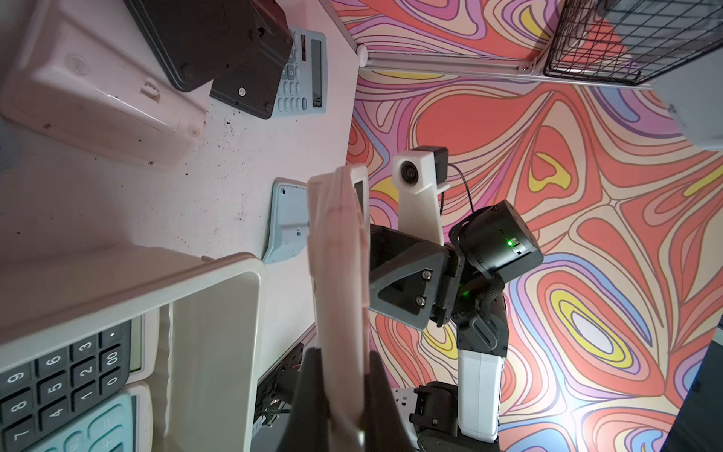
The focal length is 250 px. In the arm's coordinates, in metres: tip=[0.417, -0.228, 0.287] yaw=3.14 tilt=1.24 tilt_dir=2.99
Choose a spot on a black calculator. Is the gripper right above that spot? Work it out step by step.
Black calculator: pixel (84, 385)
Going straight down, the gripper lands at: (24, 238)
Gap right in the picture ≈ -0.030 m (as if seen from straight overhead; perspective puts the point's pixel right of the landing spot)
Gap up in the picture ≈ -0.120 m
Picture right, in the arm's axes = (cos(yaw), sin(yaw)) = (cos(3.14), sin(3.14)) = (-1.000, 0.002)
Picture up, in the arm's axes = (-sin(yaw), cos(yaw)) = (-0.002, -1.000)
Move = gap right × picture right + gap up × picture up = -0.030 × (-1.000, 0.002) + (-0.120) × (-0.002, -1.000) = (0.030, 0.120) m
New position = tip + move = (0.417, -0.228) + (0.030, 0.120) = (0.447, -0.108) m
Length of the move = √(0.030² + 0.120²) = 0.124 m
Lined up (within 0.02 m)? 0.124 ≥ 0.02, so no
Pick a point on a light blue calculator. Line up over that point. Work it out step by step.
Light blue calculator: pixel (302, 91)
Going straight down, the gripper lands at: (24, 238)
Gap right in the picture ≈ 0.367 m
Gap up in the picture ≈ 0.020 m
Picture right, in the arm's axes = (cos(yaw), sin(yaw)) = (cos(3.14), sin(3.14)) = (-1.000, 0.002)
Picture up, in the arm's axes = (-sin(yaw), cos(yaw)) = (-0.002, -1.000)
Move = gap right × picture right + gap up × picture up = 0.367 × (-1.000, 0.002) + 0.020 × (-0.002, -1.000) = (-0.367, -0.019) m
New position = tip + move = (0.417, -0.228) + (-0.367, -0.019) = (0.050, -0.247) m
Length of the move = √((-0.367)² + (-0.019)²) = 0.367 m
Lined up before moving (within 0.02 m)? 0.367 ≥ 0.02, so no
